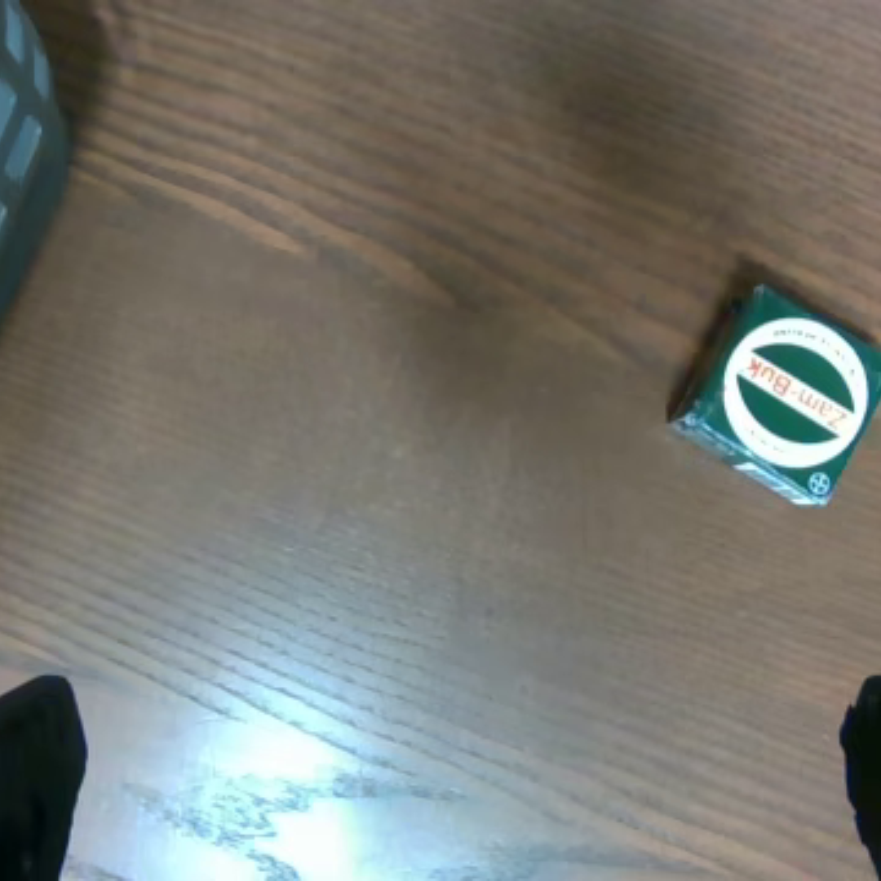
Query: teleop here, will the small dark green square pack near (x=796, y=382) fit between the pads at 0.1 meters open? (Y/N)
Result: Y.
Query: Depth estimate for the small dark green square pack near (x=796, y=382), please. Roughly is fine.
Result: Around 30 centimeters.
